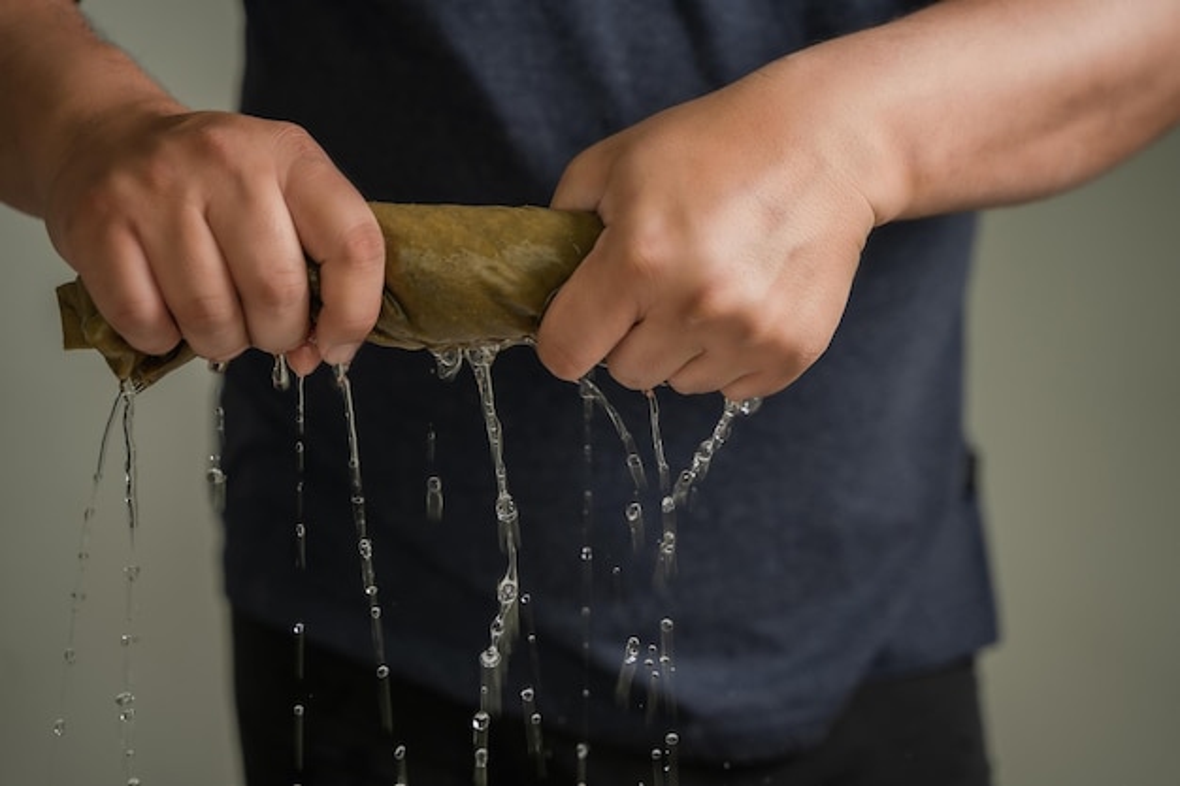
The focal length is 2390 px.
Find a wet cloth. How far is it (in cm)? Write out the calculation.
Pixel: (423, 283)
Opposite edges: (68, 347), (592, 245)
Size in pixels = sqrt((592 - 68)^2 + (347 - 245)^2) = 534 px
Real size ≈ 16.5 cm
Depth = focal length * real size / size in pixels = 2390 * 16.5 / 534 = 73.8 cm
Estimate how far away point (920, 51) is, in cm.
80.0
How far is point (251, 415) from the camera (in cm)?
97.1
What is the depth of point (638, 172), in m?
0.74
